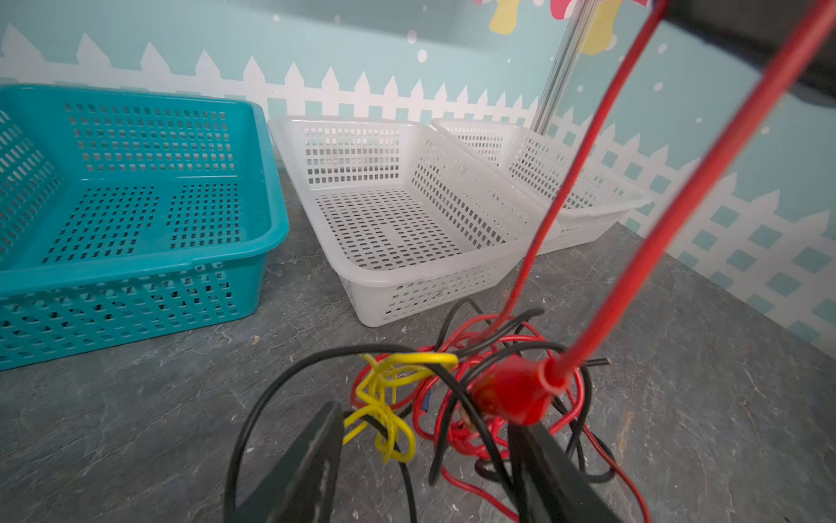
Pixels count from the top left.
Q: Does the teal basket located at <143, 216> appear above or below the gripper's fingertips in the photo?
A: In the photo, the teal basket located at <143, 216> is above the gripper's fingertips.
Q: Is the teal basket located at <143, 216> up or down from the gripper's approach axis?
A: In the end effector's frame, pointing straight at the teal basket located at <143, 216> requires the gripper to move down.
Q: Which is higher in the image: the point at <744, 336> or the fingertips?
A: In the image, the point at <744, 336> appears higher than the fingertips.
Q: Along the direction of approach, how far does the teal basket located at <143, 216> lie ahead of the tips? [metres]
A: Close to 0.283 m.
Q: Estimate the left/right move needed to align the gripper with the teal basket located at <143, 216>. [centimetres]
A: For the teal basket located at <143, 216>: 34.2 cm to the left.
